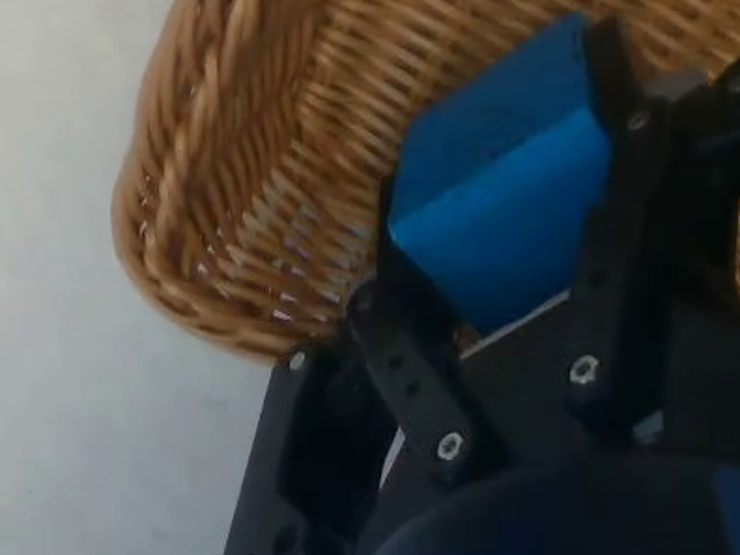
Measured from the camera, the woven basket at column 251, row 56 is 25.6 cm away.
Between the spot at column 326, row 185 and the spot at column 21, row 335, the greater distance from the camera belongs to the spot at column 21, row 335.
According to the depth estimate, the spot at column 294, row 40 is 27.7 cm from the camera.
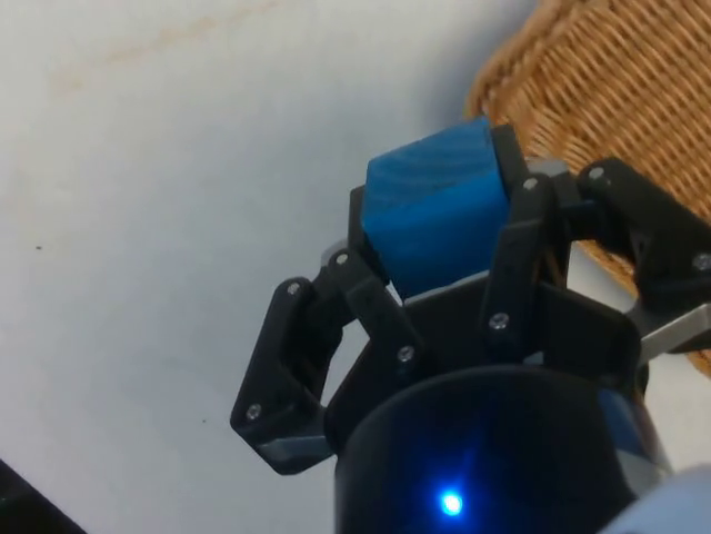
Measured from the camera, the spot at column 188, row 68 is 36.6 cm away.
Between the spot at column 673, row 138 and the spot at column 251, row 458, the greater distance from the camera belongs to the spot at column 251, row 458.
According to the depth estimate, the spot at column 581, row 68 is 35.3 cm from the camera.
